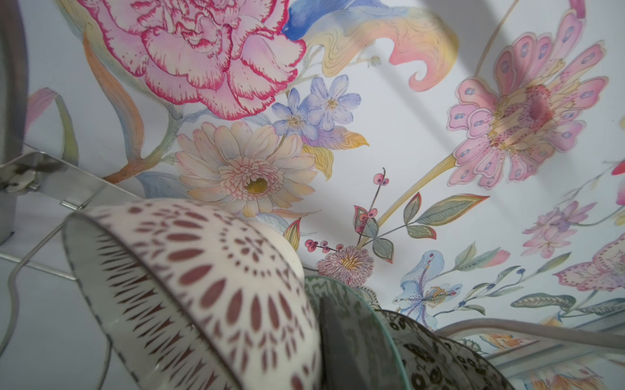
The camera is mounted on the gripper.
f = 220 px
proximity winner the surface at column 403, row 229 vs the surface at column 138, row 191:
The surface at column 138, row 191.
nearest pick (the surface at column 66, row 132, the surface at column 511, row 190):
The surface at column 66, row 132.
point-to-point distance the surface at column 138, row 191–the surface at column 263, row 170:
13.0 centimeters.
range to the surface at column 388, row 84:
19.2 centimeters.
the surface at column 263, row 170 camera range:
22.7 centimeters.
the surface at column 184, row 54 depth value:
17.0 centimeters.
